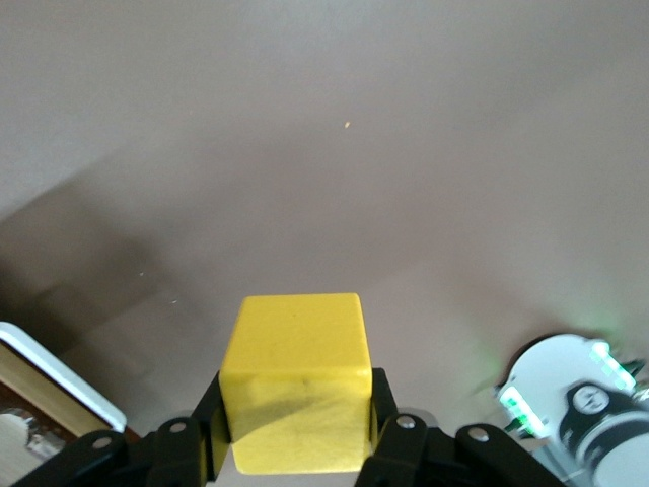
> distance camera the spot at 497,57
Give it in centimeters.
approximately 43.9 cm
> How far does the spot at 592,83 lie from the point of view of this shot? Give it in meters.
approximately 0.464 m
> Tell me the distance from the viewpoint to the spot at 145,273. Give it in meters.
approximately 0.494 m
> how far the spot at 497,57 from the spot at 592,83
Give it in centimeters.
approximately 12.9 cm
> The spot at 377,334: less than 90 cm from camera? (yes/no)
yes
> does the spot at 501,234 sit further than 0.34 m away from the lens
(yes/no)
yes
